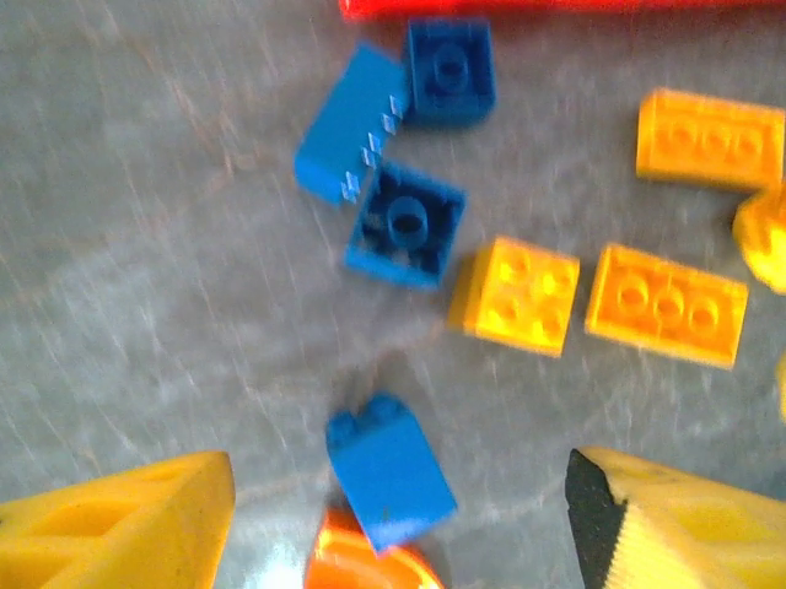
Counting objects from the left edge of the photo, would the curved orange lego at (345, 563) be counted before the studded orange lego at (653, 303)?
yes
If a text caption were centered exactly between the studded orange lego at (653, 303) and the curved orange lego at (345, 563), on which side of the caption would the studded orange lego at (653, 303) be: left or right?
right
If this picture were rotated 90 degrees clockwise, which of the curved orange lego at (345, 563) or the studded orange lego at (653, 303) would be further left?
the curved orange lego
